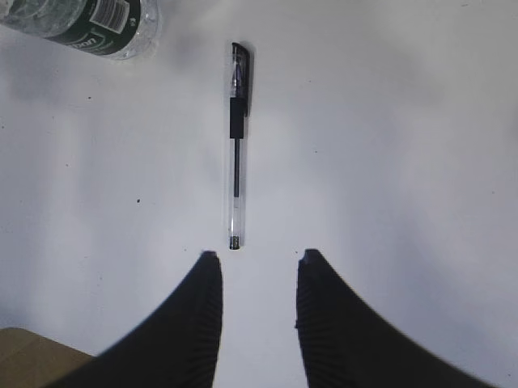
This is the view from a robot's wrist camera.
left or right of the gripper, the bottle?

left

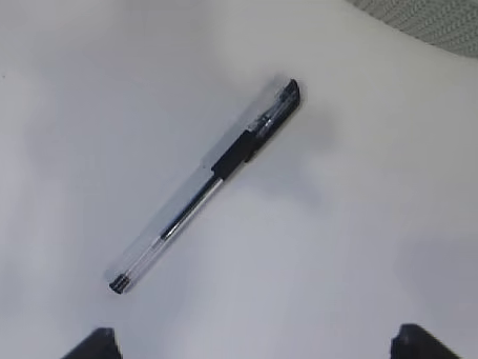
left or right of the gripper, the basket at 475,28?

right

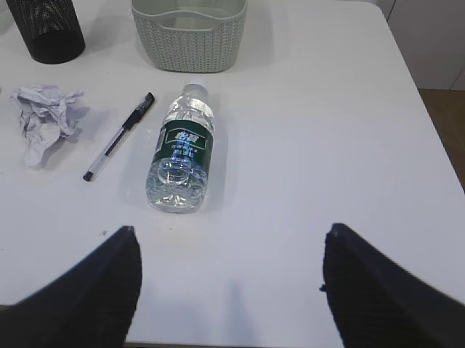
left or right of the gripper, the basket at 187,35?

left

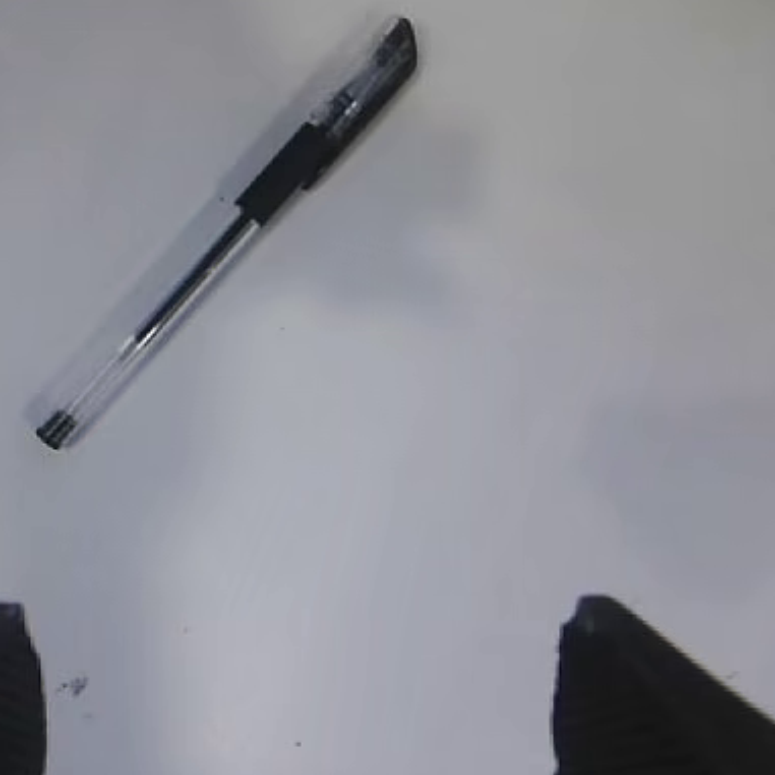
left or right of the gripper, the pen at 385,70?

right

